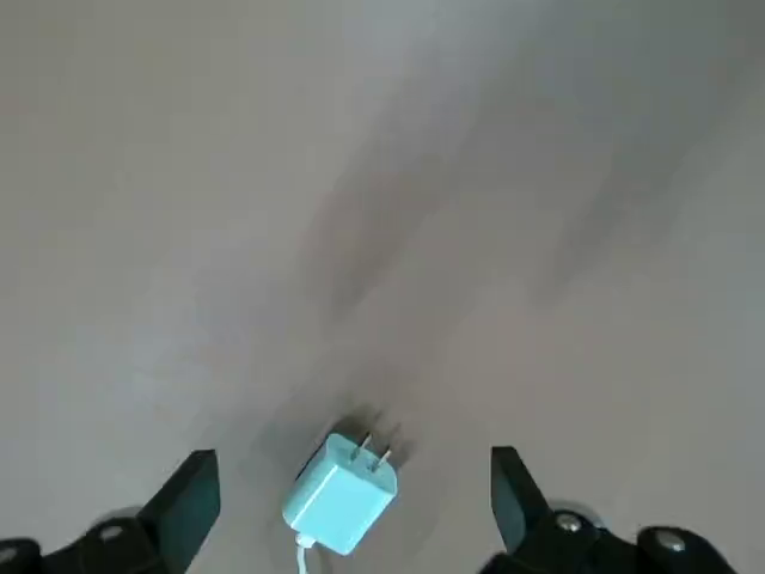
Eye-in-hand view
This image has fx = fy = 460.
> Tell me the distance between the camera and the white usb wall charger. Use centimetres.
22.3 centimeters
